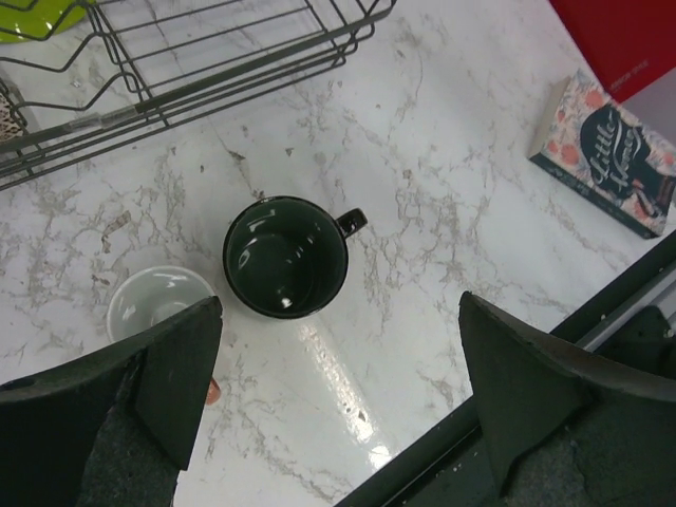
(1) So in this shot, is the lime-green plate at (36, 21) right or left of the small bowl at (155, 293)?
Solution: left
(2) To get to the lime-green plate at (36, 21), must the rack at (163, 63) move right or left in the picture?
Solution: left
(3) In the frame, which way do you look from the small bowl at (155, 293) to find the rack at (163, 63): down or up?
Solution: up
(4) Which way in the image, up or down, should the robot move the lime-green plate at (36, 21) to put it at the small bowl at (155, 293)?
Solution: down
